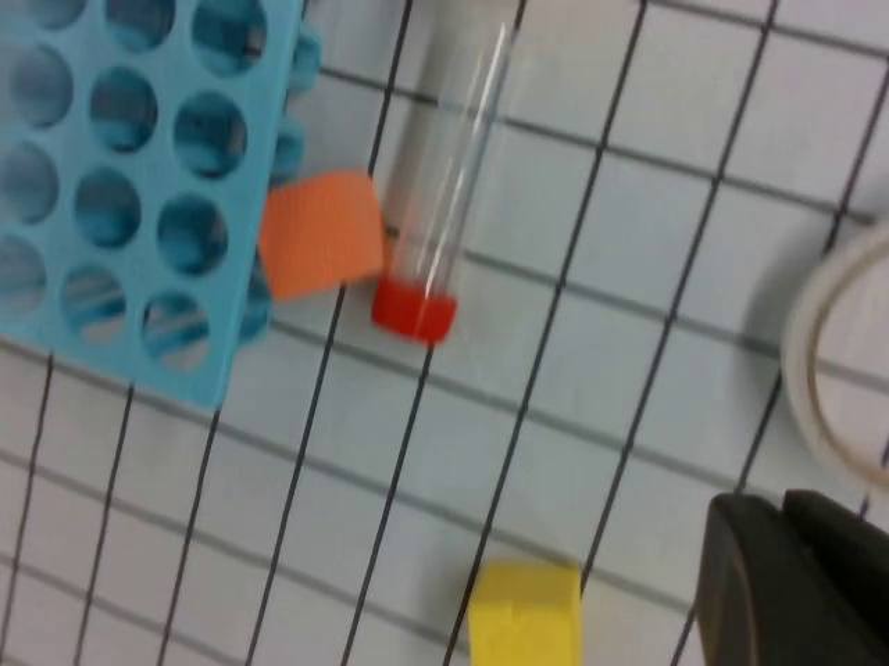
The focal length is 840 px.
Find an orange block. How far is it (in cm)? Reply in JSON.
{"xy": [322, 235], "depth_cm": 27.7}
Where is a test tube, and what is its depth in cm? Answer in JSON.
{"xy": [414, 304], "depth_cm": 29.1}
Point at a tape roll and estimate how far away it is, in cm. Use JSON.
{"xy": [866, 250], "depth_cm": 24.0}
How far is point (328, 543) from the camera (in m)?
0.331
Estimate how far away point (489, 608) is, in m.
0.284
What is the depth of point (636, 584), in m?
0.301
